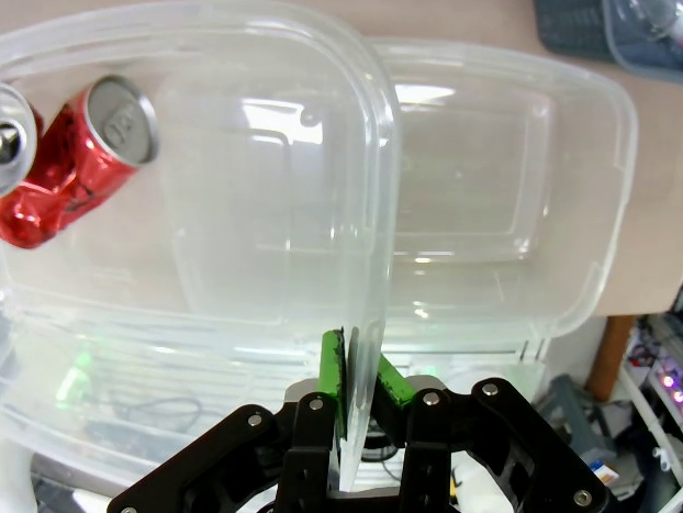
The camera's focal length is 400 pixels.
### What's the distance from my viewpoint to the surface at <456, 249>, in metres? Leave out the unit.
0.367

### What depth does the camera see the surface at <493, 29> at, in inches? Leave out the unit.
10.9

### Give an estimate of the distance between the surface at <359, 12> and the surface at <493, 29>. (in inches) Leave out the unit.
4.4

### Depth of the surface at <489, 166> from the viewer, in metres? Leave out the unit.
0.331

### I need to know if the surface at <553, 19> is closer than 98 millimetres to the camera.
no

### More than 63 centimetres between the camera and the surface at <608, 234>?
no

